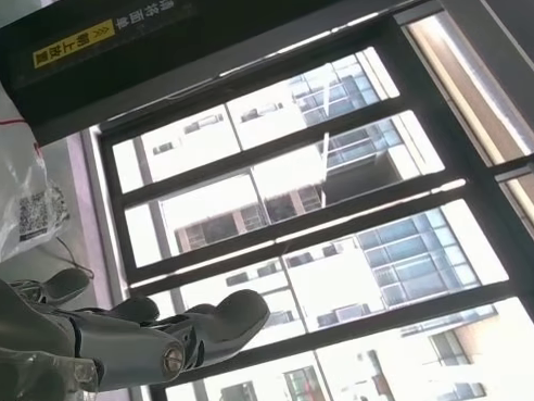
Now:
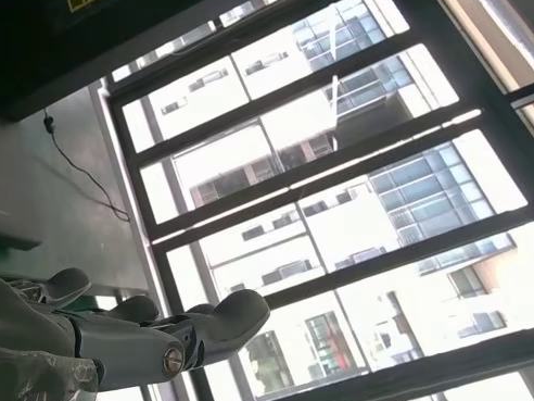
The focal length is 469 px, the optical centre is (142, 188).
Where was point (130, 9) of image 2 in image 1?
[96, 71]
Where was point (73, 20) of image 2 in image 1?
[36, 76]
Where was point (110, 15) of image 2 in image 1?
[74, 76]
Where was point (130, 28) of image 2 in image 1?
[94, 92]
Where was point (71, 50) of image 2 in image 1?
[30, 108]
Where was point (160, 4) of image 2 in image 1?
[126, 70]
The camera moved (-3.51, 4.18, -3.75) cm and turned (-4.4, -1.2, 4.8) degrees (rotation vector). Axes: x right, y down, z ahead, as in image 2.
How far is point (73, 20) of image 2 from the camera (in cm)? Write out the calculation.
Same point in image 1: (36, 76)
Lens distortion: small
Corrected for the turn = (36, 76) rotated by (4.4, 1.2, -4.8) degrees = (34, 47)
Shift in x = 34 - 73 = -39 px
Pixels from centre = 34 - 142 = -108 px
Depth = (focal length · move right - pixels from centre · move ahead) / shift = (469 · (-3.51) - (-108) · (-3.75)) / (-39) = (-1646.19 - 405) / (-39) = -2051.19 / (-39) = 52.6 cm
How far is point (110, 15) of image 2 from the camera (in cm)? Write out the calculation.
Same point in image 1: (74, 76)
Lens distortion: small
Corrected for the turn = (74, 76) rotated by (4.4, 1.2, -4.8) degrees = (72, 43)
Shift in x = 72 - 110 = -38 px
Pixels from centre = 72 - 142 = -70 px
Depth = (focal length · move right - pixels from centre · move ahead) / shift = (469 · (-3.51) - (-70) · (-3.75)) / (-38) = (-1646.19 - 262.5) / (-38) = -1908.69 / (-38) = 50.2 cm
